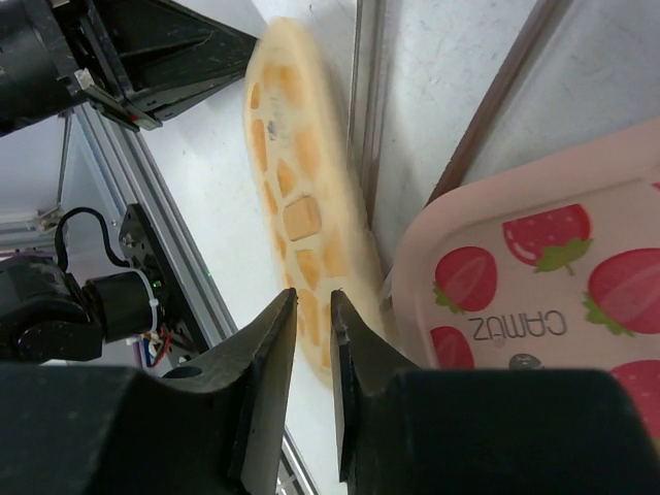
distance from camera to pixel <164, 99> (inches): 9.0
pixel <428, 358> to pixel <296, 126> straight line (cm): 12.9
